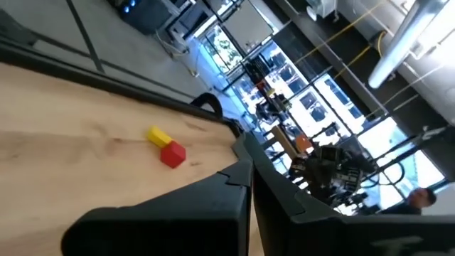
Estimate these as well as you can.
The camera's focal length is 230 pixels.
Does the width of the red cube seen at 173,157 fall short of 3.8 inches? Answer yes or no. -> yes
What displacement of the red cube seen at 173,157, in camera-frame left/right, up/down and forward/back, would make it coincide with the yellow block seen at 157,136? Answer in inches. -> left: 1.1, up: 1.4, forward: 0.3
